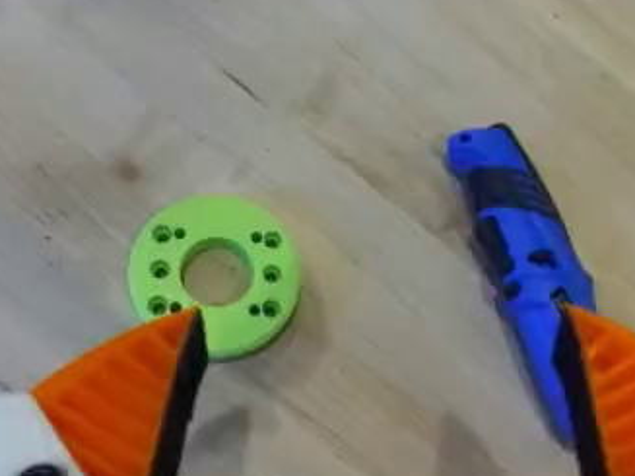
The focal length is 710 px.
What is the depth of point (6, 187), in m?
0.381
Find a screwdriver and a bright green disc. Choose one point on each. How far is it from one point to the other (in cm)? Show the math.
Screwdriver: at (521, 253), depth ~ 40.6 cm
Bright green disc: at (218, 276), depth ~ 39.3 cm
Offset in the image plane ~ 17.1 cm
Depth offset = 40.6 - 39.3 = 1.3 cm
Straight-line distance = sqrt(offset in the image plane**2 + depth offset**2) = sqrt(17.1**2 + 1.3**2) = 17.1 cm
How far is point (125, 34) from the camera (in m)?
0.420
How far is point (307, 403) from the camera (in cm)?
39.1
